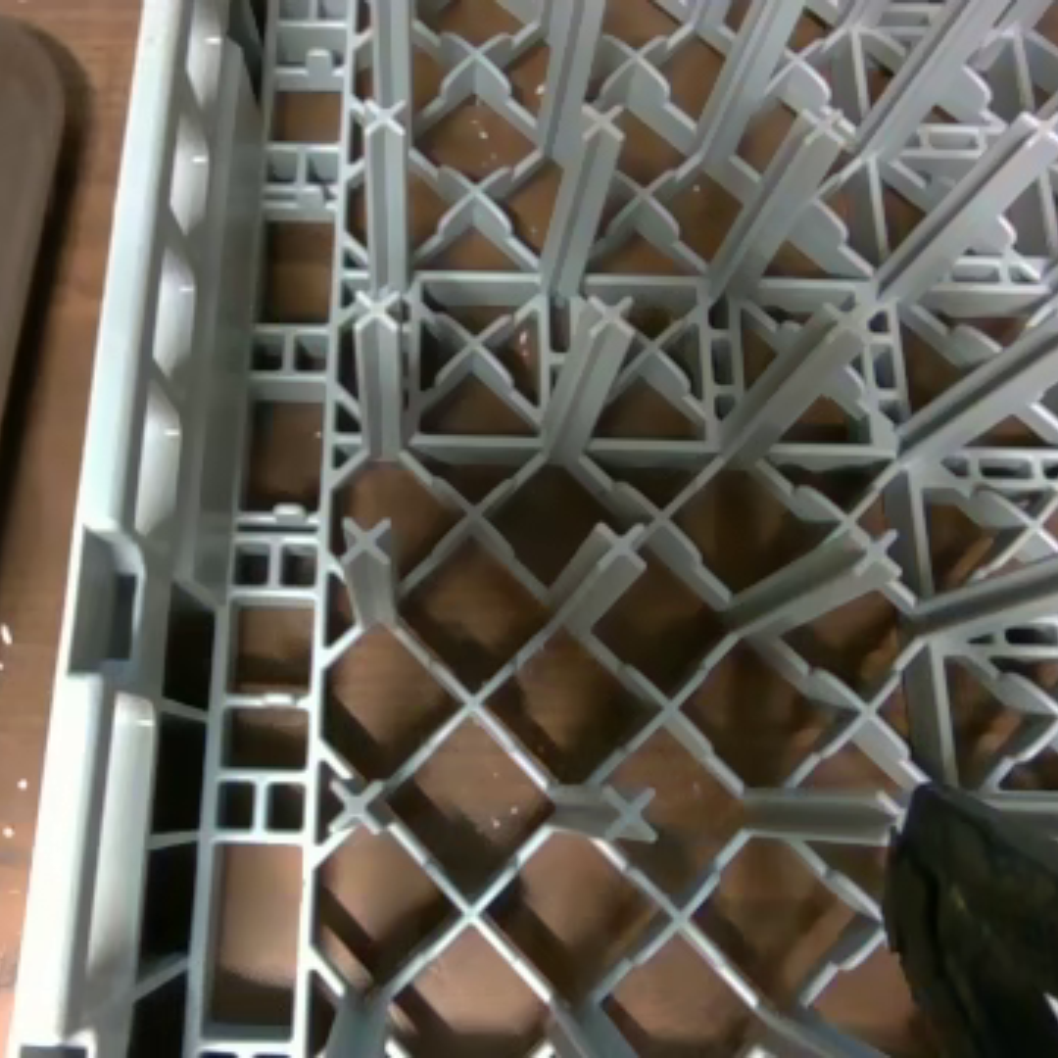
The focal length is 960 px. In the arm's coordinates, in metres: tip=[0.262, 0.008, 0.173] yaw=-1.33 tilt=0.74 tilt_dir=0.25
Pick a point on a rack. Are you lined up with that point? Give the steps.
Rack: pixel (709, 386)
Going straight down, the gripper lands at: (414, 849)
Gap right in the image ≈ 0.089 m
Gap up in the image ≈ 0.134 m
Image right, in the arm's axes = (cos(yaw), sin(yaw)) = (cos(-1.33), sin(-1.33)) = (0.238, -0.971)
Image up, in the arm's axes = (-sin(yaw), cos(yaw)) = (0.971, 0.238)
Move = gap right × image right + gap up × image up = 0.089 × (0.238, -0.971) + 0.134 × (0.971, 0.238) = (0.151, -0.055) m
New position = tip + move = (0.262, 0.008) + (0.151, -0.055) = (0.413, -0.047) m
Distance to move = √(0.151² + (-0.055)²) = 0.161 m
Lined up (within 0.02 m)? 0.161 ≥ 0.02, so no
